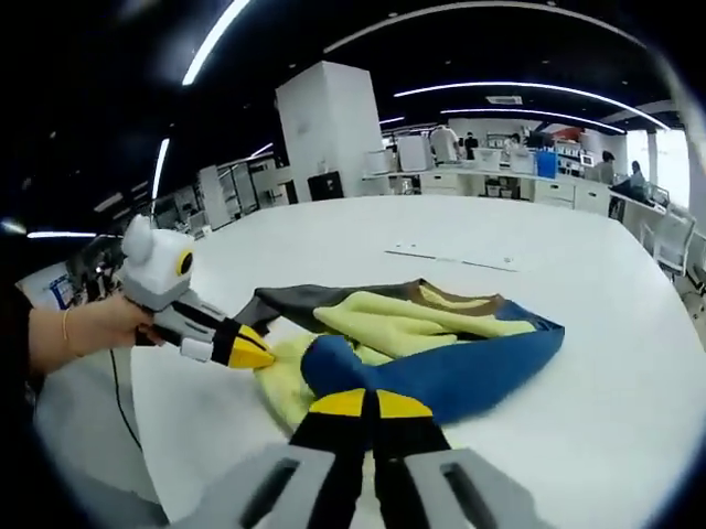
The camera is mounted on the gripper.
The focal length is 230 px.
Q1. Estimate depth: the white pillar at (325, 127).
A1. 7.7 feet

Q2. Between the point at (362, 298) and the point at (499, 137), which is further from where the shot was taken?
A2. the point at (499, 137)

Q3. Out of the point at (528, 445) and the point at (377, 130), which is closer in?
A3. the point at (528, 445)

